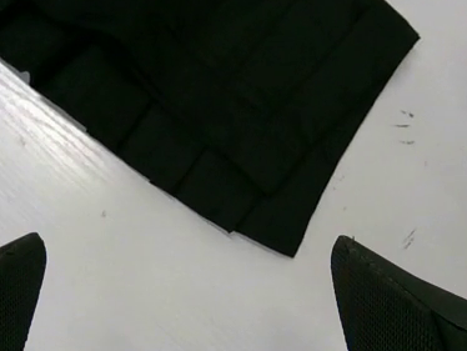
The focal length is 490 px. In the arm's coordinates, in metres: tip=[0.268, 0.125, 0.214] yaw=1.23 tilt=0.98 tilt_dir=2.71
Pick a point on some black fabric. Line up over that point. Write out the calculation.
Black fabric: at (176, 14)
Where the gripper would land: (160, 238)
Offset right in the image ≈ 0.009 m
Offset up in the image ≈ 0.162 m
Image right, in the arm's axes = (cos(yaw), sin(yaw)) = (cos(1.23), sin(1.23)) = (0.334, 0.942)
Image up, in the arm's axes = (-sin(yaw), cos(yaw)) = (-0.942, 0.334)
Move = offset right × image right + offset up × image up = 0.009 × (0.334, 0.942) + 0.162 × (-0.942, 0.334) = (-0.150, 0.063) m
New position = tip + move = (0.268, 0.125) + (-0.150, 0.063) = (0.118, 0.188) m
Length of the move = √((-0.150)² + 0.063²) = 0.163 m
Lined up already (within 0.02 m)? 0.163 ≥ 0.02, so no
